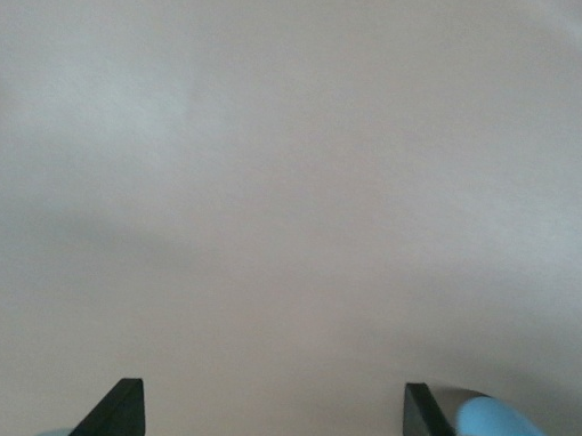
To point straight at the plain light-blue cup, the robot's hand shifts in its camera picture down.
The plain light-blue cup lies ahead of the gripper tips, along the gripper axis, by 25.2 cm.
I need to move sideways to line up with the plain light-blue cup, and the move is 18.5 cm to the right.
